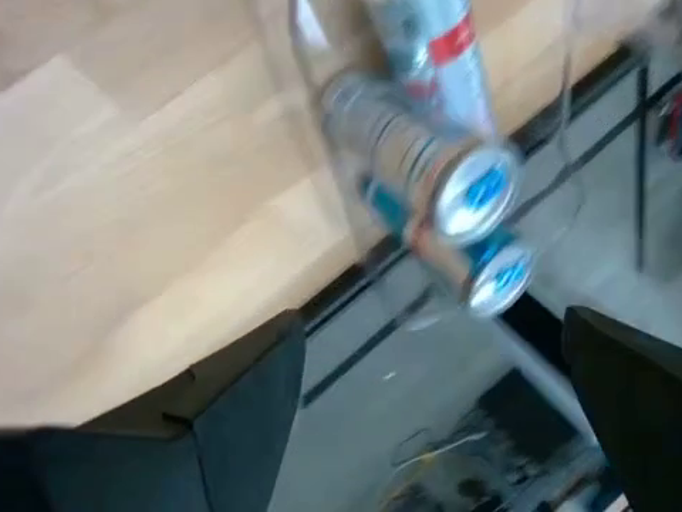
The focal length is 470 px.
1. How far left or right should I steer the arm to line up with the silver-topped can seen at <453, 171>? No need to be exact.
22 mm right
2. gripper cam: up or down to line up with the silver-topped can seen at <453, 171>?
up
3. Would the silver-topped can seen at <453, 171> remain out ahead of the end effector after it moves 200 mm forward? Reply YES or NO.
NO
